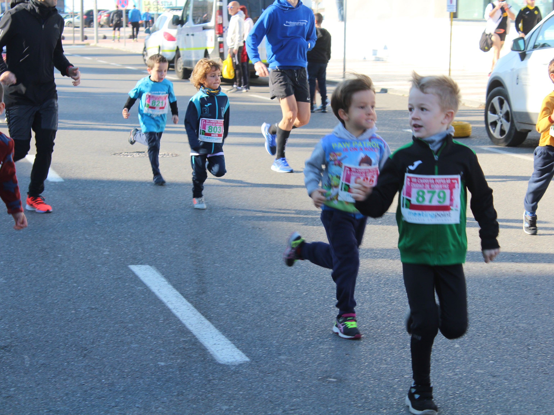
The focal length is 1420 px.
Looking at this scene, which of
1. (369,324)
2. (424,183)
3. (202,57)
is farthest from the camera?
(202,57)

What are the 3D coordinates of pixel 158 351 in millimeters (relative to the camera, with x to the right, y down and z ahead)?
(-624, 760, 7498)

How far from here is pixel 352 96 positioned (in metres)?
7.48

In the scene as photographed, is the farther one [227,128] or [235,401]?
[227,128]

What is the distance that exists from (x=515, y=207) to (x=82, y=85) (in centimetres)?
2470

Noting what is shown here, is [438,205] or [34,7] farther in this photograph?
[34,7]

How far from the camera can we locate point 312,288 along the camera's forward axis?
9.52 meters

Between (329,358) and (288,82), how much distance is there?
9.06 m

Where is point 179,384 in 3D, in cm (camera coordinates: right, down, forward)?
(-46, 84, 676)

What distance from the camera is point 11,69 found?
12468 mm

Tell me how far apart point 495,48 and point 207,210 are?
2725cm

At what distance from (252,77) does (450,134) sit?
1417 inches

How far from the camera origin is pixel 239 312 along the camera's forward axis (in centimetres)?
862

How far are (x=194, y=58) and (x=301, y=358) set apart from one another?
31124 millimetres

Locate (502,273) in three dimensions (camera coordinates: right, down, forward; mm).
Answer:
(1608, 473, 10144)

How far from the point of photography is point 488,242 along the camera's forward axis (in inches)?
247

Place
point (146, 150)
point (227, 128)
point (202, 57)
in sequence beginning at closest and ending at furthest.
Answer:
point (227, 128) < point (146, 150) < point (202, 57)

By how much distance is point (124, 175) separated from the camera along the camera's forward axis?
16.8 meters

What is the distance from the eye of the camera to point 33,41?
1247 cm

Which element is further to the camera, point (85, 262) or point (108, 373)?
point (85, 262)

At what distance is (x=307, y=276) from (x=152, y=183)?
6.21 m

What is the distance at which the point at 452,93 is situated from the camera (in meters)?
6.19

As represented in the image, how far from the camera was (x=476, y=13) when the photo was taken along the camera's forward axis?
46294 mm
